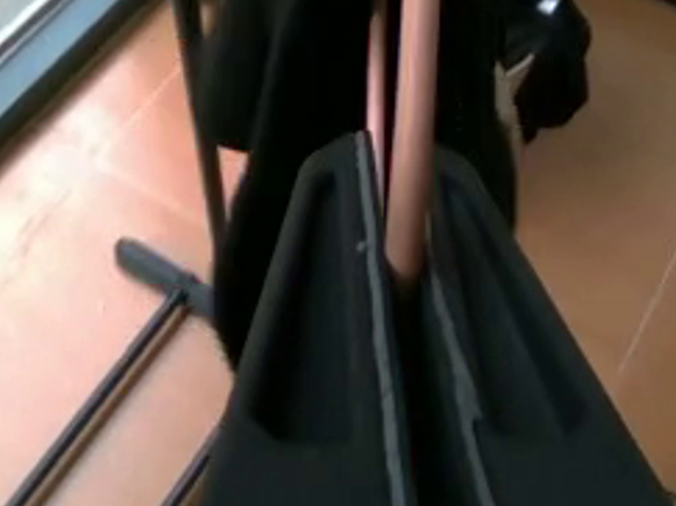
**Question:** The surface at (x=90, y=396) closer than the surface at (x=15, y=137)?
[A] No
[B] Yes
**Answer:** B

**Question:** Next: the surface at (x=115, y=398) or the surface at (x=585, y=118), which is closer to the camera?
[A] the surface at (x=115, y=398)
[B] the surface at (x=585, y=118)
**Answer:** A

**Question:** What is the depth value of the surface at (x=671, y=348)?
[A] 4.2 ft
[B] 2.6 ft
**Answer:** A

**Question:** Is the surface at (x=518, y=51) or the surface at (x=613, y=4) the nearer one?
[A] the surface at (x=613, y=4)
[B] the surface at (x=518, y=51)
**Answer:** B

